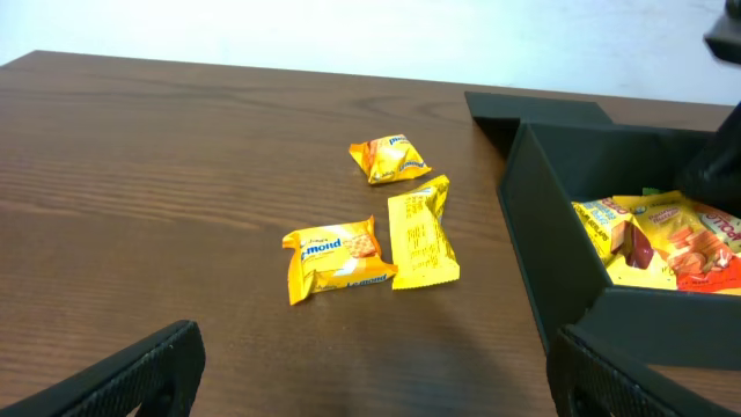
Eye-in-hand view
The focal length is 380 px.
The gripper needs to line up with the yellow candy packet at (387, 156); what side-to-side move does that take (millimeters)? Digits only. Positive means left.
-14

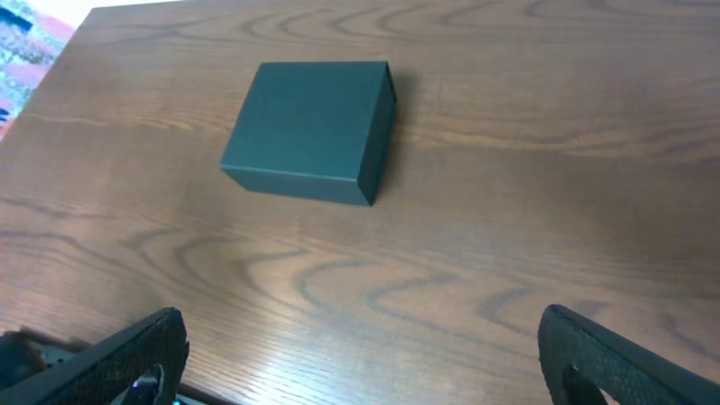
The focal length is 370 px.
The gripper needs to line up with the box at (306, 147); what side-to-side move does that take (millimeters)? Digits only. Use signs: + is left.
67

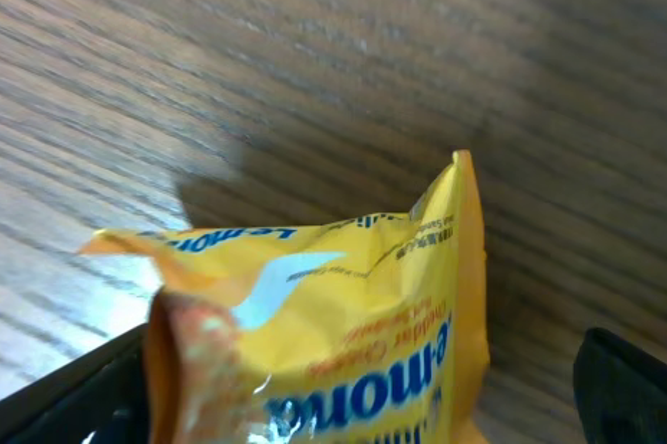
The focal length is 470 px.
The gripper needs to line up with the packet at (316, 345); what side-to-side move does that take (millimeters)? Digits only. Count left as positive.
7

